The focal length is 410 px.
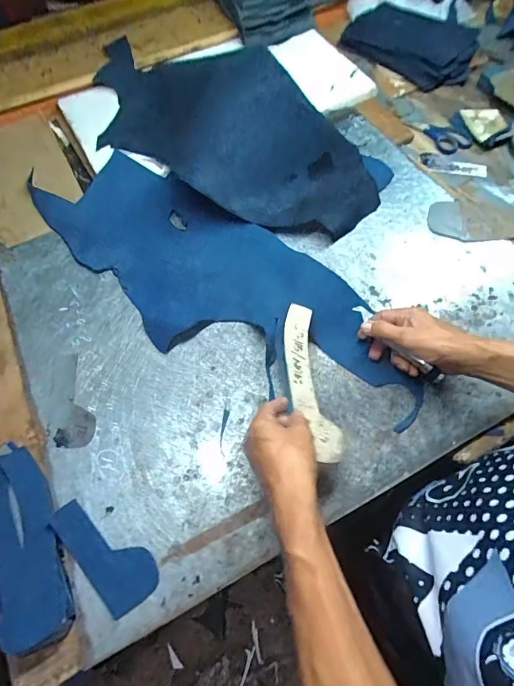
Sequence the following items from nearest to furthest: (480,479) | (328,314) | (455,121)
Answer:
(480,479) → (328,314) → (455,121)

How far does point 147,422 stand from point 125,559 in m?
0.160

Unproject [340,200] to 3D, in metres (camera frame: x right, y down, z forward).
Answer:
(0.142, -0.243, 0.693)

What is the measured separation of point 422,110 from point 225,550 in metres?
0.928

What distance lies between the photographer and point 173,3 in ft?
3.250

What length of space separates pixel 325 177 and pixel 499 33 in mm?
710

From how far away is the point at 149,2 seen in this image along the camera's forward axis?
0.999 meters

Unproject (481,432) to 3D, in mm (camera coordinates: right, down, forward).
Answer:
(280, 111, 507)

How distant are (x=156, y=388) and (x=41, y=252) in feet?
1.121

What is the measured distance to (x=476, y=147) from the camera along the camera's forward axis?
811 millimetres

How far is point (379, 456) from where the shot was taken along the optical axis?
502 mm

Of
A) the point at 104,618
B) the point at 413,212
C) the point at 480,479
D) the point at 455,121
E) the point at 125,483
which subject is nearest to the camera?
the point at 480,479

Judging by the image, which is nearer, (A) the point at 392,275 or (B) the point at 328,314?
(B) the point at 328,314

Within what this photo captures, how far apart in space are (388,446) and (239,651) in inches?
39.46

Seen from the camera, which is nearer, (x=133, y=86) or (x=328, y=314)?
(x=328, y=314)

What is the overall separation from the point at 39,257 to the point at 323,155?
1.692 feet

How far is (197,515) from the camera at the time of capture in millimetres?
482

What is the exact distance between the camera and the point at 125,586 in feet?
1.461

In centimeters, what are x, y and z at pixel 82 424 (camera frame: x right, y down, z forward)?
(-23.2, 10.8, 54.1)

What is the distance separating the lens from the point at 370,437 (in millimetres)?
517

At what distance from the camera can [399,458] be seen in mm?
499

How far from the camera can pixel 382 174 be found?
0.745 metres

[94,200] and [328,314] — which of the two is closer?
[328,314]
